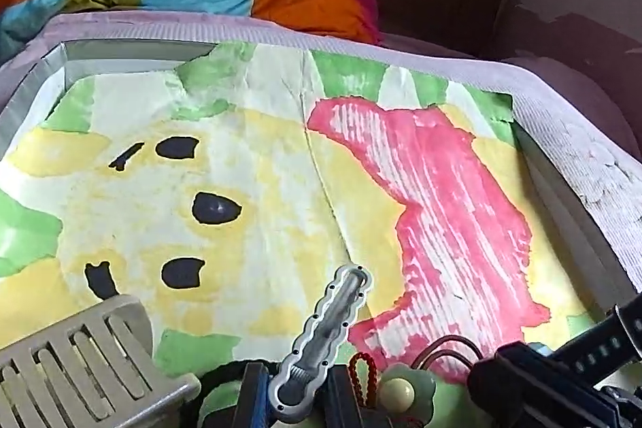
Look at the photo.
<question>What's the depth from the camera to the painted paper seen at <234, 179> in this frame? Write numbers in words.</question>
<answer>two hundred two millimetres</answer>
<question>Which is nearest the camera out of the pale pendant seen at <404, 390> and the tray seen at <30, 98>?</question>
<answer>the pale pendant</answer>
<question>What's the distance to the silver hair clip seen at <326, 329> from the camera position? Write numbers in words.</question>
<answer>one hundred eighteen millimetres</answer>
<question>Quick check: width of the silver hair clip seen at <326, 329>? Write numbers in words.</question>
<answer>twelve millimetres</answer>
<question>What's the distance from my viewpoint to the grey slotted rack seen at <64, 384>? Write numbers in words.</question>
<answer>seventy-seven millimetres</answer>
